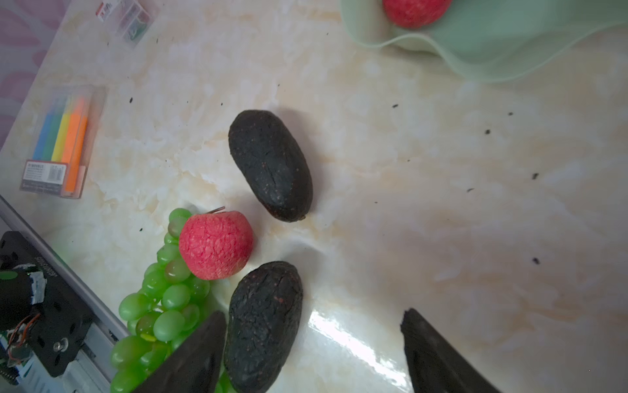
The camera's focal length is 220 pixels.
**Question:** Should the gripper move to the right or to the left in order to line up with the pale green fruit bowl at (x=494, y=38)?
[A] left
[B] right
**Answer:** [B] right

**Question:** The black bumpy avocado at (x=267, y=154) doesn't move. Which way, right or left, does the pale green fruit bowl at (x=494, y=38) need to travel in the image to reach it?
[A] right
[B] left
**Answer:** [B] left

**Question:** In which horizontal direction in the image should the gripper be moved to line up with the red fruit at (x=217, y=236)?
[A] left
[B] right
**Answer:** [A] left

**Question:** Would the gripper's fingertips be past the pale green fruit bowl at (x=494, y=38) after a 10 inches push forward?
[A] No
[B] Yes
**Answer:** [B] Yes

